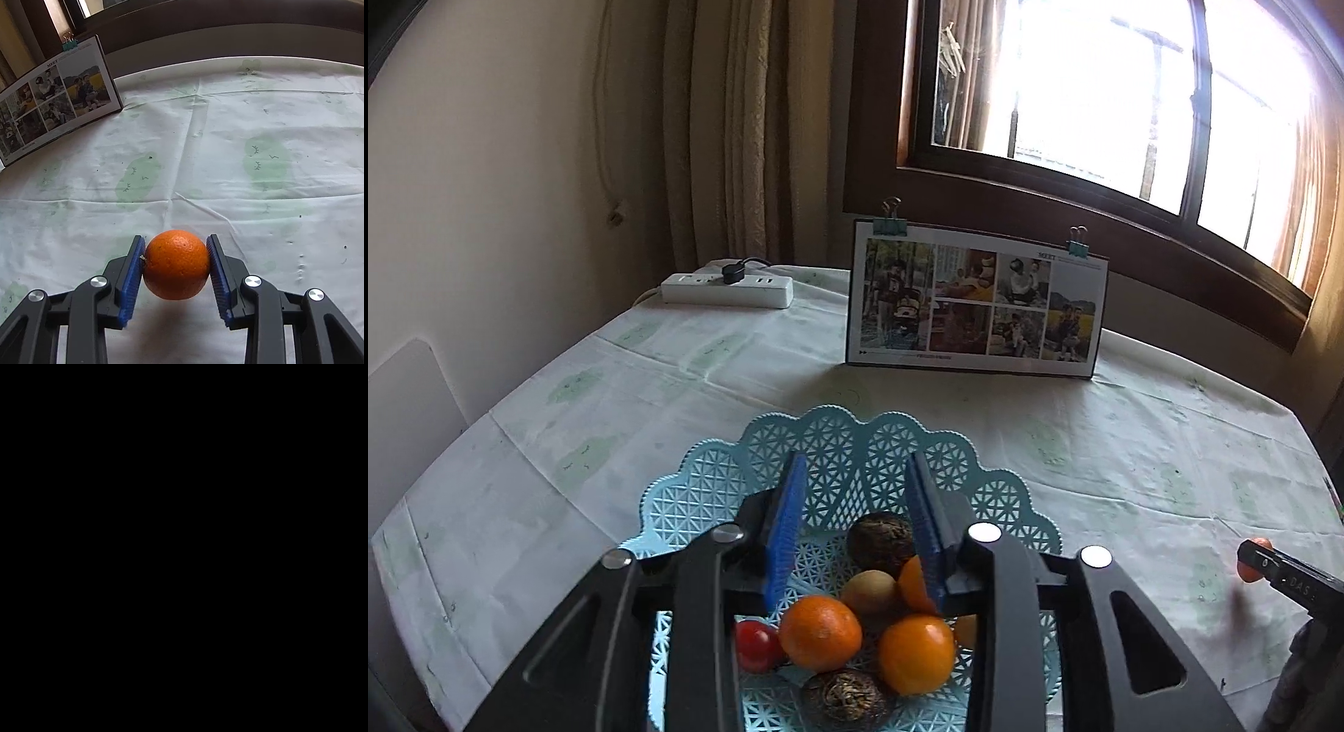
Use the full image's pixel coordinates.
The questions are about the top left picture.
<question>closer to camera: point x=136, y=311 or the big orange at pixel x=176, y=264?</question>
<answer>The big orange at pixel x=176, y=264</answer>
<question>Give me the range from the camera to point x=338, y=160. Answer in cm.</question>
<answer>~16.1 cm</answer>
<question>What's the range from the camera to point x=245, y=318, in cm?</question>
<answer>~6.3 cm</answer>
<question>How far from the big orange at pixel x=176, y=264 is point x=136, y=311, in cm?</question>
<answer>~5.7 cm</answer>
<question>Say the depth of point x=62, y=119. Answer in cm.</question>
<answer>~32.5 cm</answer>
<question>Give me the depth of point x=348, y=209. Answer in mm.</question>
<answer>~128 mm</answer>
